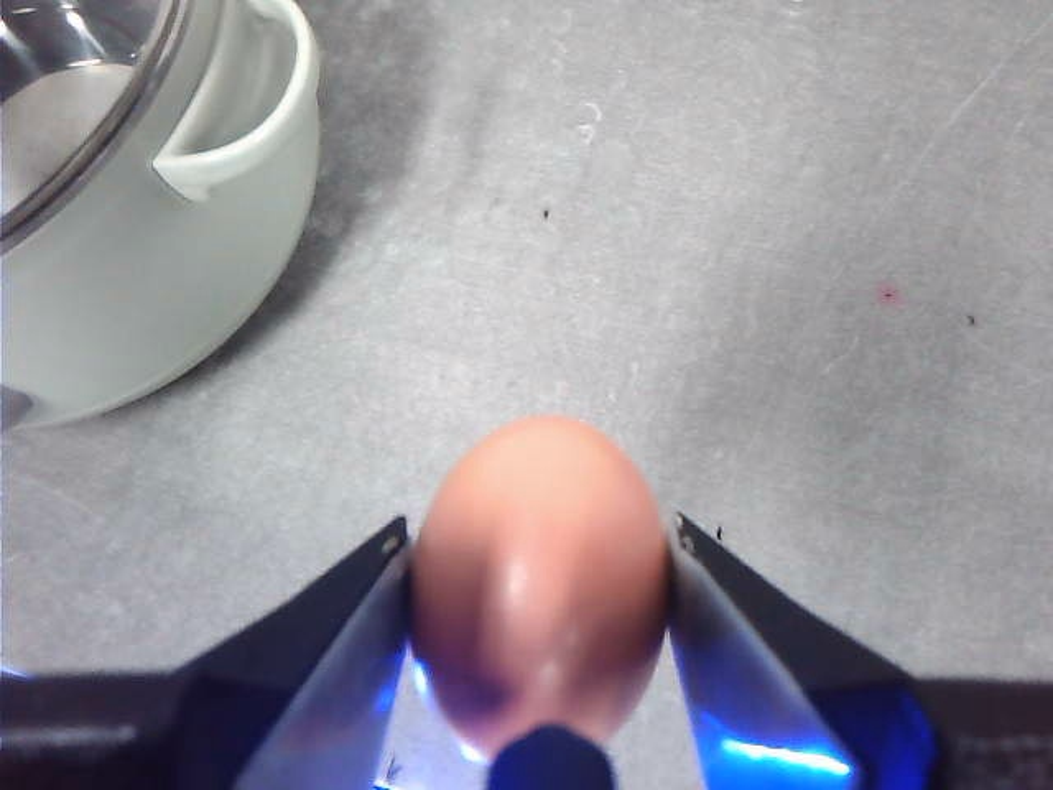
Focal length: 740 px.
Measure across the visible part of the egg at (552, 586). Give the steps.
Actual span: about 3.9 cm
Edge pixels: (412, 586), (667, 586)
Span in the image = 667 - 412 = 255 px
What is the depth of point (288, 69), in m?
0.266
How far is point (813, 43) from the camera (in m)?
0.366
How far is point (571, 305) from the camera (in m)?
0.340
